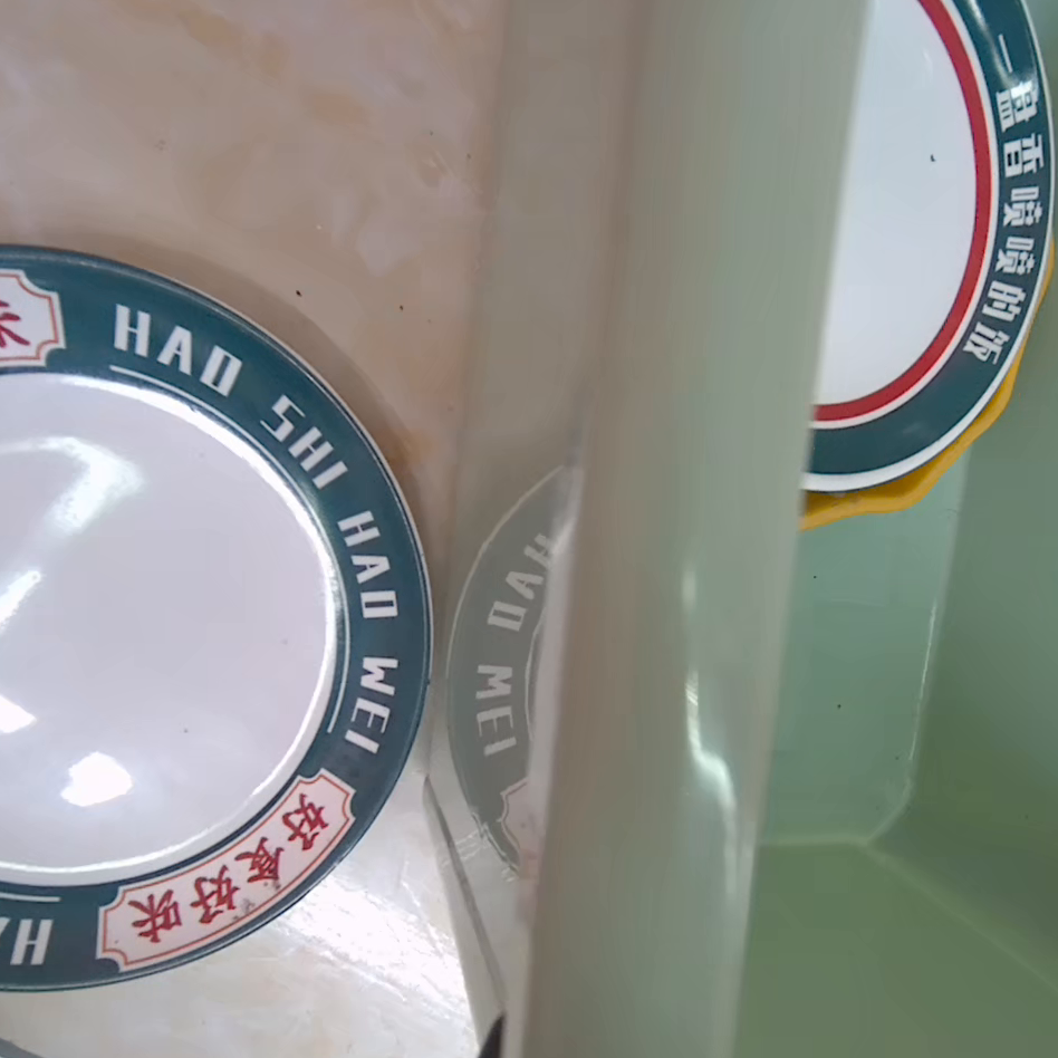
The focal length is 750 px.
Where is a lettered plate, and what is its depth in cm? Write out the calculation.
Location: (15, 585)
Edge pixels: (10, 248), (10, 988)
Apparent size = 988 − 248 = 740 px
True size ≈ 17.9 cm
Depth = focal length × true size ÷ apparent size = 750 × 17.9 ÷ 740 = 18.1 cm
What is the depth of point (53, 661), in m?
0.201
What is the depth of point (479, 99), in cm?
22.1
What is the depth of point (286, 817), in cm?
22.8
